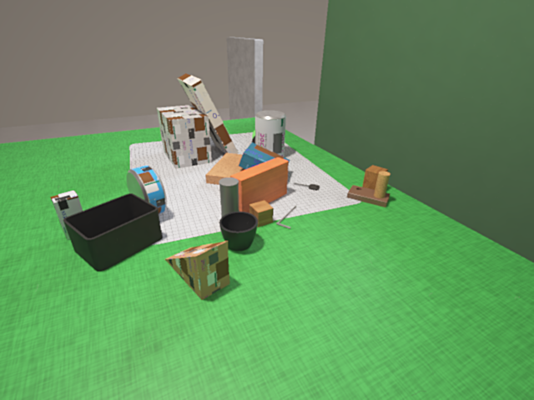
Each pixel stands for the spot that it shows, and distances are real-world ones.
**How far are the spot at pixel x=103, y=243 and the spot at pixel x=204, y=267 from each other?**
14.8 centimeters

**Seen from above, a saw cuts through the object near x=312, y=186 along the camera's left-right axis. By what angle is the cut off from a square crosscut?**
71°

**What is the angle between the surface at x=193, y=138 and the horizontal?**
90°

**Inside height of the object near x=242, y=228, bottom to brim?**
3.8 centimeters

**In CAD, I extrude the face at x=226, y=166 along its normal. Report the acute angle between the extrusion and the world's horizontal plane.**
90°

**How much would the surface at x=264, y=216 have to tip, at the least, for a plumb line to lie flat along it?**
0°

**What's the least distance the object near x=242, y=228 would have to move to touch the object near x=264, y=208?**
2.4 centimeters

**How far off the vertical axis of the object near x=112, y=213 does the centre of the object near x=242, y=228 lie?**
17.9 centimeters

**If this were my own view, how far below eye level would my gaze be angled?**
29°

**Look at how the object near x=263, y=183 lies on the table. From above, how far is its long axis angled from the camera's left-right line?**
47°

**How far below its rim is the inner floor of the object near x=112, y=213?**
5.1 centimeters

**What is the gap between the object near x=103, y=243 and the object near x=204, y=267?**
4.2 centimeters

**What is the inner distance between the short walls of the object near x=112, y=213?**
9.8 centimeters

